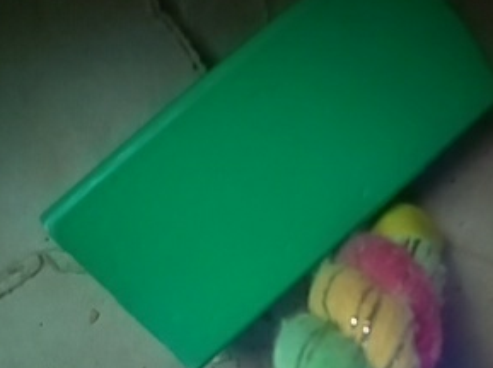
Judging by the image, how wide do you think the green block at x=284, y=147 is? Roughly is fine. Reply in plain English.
Something like 3 cm.
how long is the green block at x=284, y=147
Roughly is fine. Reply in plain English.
Approximately 6 cm.
